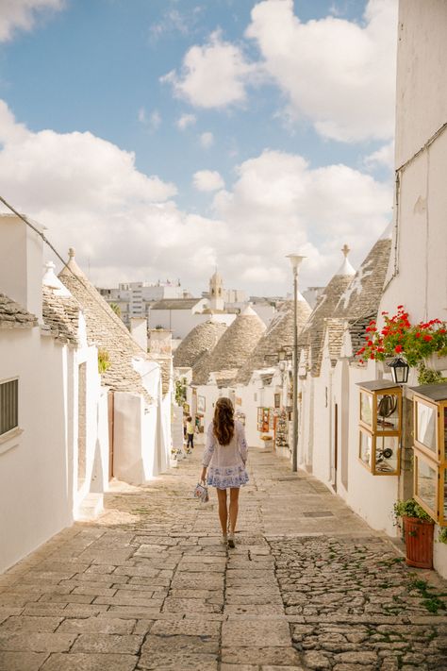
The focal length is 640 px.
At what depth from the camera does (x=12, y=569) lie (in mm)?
5703

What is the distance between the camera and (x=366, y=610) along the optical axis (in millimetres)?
4430

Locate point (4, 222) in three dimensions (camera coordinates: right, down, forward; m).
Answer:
(-2.50, -1.29, 7.32)

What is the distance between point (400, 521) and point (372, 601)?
2.30 meters

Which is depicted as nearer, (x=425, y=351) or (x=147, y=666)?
(x=147, y=666)

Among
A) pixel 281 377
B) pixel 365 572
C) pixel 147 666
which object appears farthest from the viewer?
pixel 281 377

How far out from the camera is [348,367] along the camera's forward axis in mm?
11656

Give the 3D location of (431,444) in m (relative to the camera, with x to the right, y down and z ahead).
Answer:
(1.54, 0.81, 4.77)

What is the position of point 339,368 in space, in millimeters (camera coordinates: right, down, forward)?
(2294, 650, 12664)

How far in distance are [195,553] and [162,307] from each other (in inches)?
2861

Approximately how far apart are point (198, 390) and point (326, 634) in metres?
34.6

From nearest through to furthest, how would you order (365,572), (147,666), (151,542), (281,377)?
1. (147,666)
2. (365,572)
3. (151,542)
4. (281,377)

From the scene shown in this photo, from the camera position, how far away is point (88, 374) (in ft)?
34.9

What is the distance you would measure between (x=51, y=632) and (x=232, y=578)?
1768mm

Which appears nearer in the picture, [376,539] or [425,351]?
[425,351]

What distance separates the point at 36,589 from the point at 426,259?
4612mm

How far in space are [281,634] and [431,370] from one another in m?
2.82

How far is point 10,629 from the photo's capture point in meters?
3.95

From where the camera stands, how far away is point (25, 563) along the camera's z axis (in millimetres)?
5922

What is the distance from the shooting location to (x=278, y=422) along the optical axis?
24.9 metres

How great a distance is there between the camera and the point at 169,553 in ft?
20.2

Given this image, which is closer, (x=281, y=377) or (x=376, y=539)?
(x=376, y=539)

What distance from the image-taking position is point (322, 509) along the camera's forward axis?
9.92 meters
